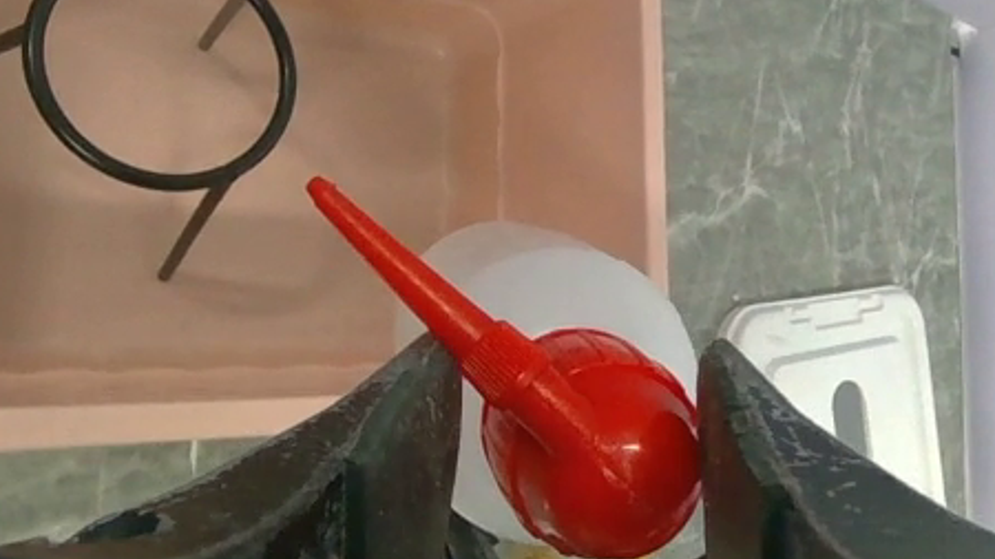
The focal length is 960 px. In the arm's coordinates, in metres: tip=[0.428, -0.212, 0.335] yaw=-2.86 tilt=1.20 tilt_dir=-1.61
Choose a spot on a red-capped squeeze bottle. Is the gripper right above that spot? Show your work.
Red-capped squeeze bottle: pixel (591, 420)
Where the gripper would land: (136, 392)
Offset right in the picture ≈ -0.005 m (as if seen from straight overhead; perspective puts the point's pixel right of the landing spot)
Offset up in the picture ≈ -0.011 m
Picture right, in the arm's axes = (cos(yaw), sin(yaw)) = (cos(-2.86), sin(-2.86)) = (-0.961, -0.278)
Picture up, in the arm's axes = (-sin(yaw), cos(yaw)) = (0.278, -0.961)
Move = offset right × picture right + offset up × picture up = -0.005 × (-0.961, -0.278) + (-0.011) × (0.278, -0.961) = (0.002, 0.012) m
New position = tip + move = (0.428, -0.212) + (0.002, 0.012) = (0.430, -0.200) m
Length of the move = √(0.002² + 0.012²) = 0.012 m
Lined up (within 0.02 m)? 0.012 < 0.02, so yes
